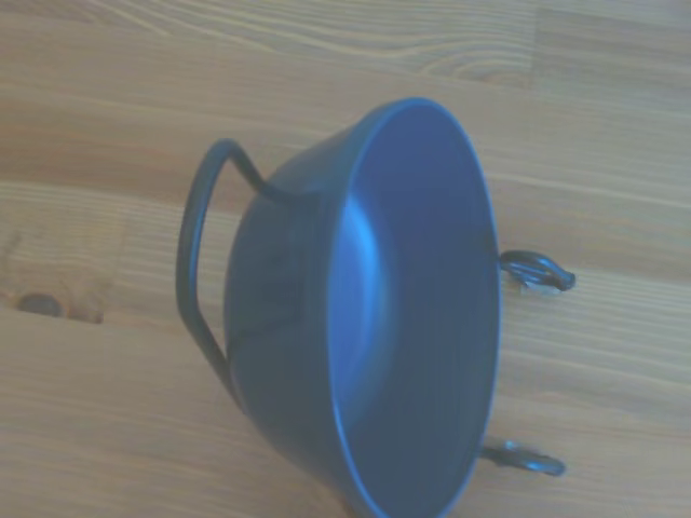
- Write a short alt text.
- A dark blue bowl-shaped container with a looped handle lies tipped on its side on a wooden surface.
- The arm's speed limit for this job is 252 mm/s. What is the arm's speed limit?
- 252 mm/s
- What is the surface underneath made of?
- Wood planks or boards
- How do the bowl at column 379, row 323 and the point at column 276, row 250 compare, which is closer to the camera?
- The point at column 276, row 250 is the nearer one.
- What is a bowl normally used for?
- It is normally used for holding food or other contents.
